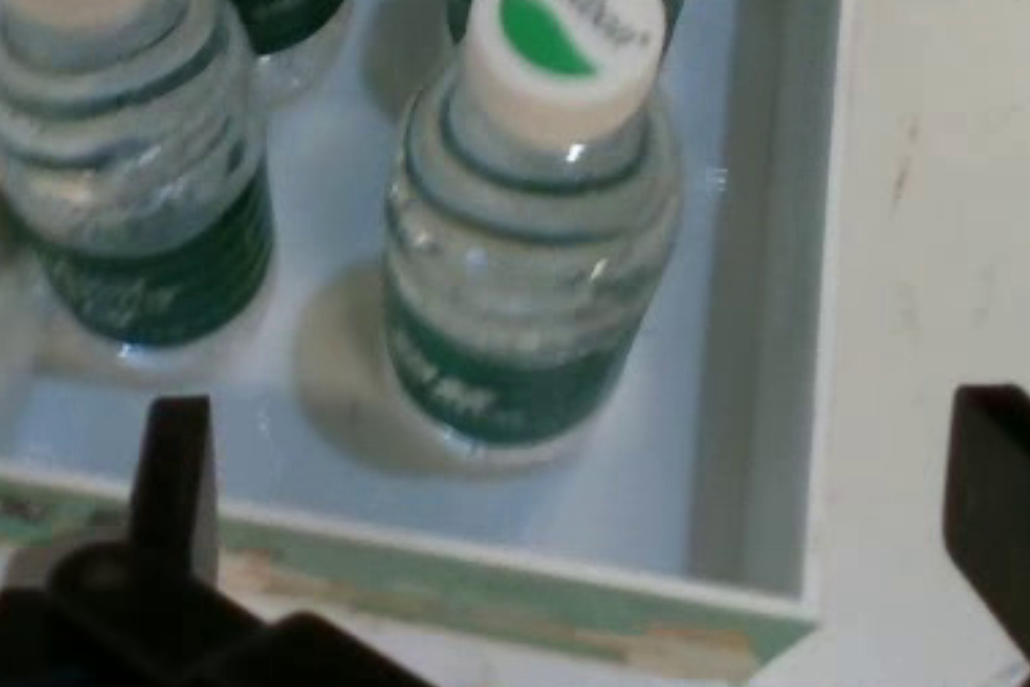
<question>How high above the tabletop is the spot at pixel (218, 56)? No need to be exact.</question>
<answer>It's 0.14 m up.</answer>
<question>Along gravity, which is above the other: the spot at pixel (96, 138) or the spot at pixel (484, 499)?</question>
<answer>It's the spot at pixel (96, 138).</answer>
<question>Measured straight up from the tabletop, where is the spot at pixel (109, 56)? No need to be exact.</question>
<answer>It's 0.16 m up.</answer>
